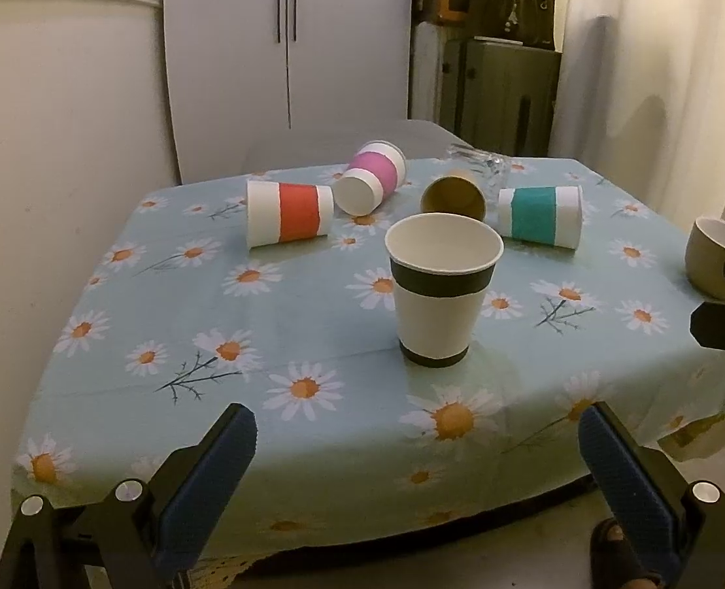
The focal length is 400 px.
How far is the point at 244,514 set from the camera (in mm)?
244

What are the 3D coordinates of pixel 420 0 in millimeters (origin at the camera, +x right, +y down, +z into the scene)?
(184, -1158, 1273)

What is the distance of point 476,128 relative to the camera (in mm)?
1182

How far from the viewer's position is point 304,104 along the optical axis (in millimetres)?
1504

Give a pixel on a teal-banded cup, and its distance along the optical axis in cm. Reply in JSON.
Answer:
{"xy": [540, 216], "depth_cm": 38.1}

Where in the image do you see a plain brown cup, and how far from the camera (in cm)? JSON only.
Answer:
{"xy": [454, 196], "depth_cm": 41.7}

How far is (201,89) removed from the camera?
1.378m

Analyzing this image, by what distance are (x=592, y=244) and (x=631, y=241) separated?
67 millimetres

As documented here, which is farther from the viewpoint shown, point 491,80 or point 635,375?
point 491,80

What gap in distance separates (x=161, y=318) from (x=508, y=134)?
120.9 centimetres

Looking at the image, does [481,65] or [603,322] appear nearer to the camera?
[603,322]

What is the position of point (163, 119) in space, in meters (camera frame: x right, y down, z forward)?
(-0.829, -0.693, 1.385)

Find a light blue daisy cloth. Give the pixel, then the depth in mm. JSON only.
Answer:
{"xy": [314, 387], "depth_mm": 269}

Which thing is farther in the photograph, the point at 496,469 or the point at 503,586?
the point at 503,586

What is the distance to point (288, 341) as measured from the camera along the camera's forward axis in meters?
0.309

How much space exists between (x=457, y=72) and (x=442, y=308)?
1.240m

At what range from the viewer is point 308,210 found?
0.403 meters

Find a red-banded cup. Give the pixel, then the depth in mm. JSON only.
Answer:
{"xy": [289, 212], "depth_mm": 396}

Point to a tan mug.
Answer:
[720,266]

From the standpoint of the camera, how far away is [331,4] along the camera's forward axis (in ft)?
4.175

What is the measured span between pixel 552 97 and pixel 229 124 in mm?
1230

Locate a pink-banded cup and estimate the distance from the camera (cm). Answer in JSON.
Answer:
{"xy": [370, 176], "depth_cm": 45.1}

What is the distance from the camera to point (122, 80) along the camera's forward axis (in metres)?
0.973
